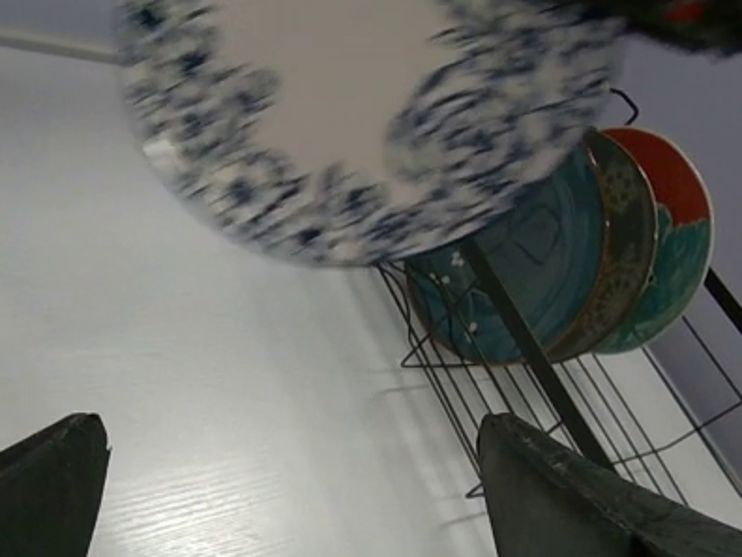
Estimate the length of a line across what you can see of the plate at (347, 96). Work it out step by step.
Real size: about 20.4 cm
Edges: (122, 75), (611, 75)
Size in pixels = 611 - 122 = 489 px
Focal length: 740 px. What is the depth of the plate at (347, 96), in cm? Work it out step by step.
Depth = focal length * real size / size in pixels = 740 * 20.4 / 489 = 30.9 cm
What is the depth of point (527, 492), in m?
0.116
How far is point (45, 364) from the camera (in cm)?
45.3
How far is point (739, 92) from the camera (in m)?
0.790
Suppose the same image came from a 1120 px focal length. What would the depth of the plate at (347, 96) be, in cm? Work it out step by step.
Depth = focal length * real size / size in pixels = 1120 * 20.4 / 489 = 46.7 cm
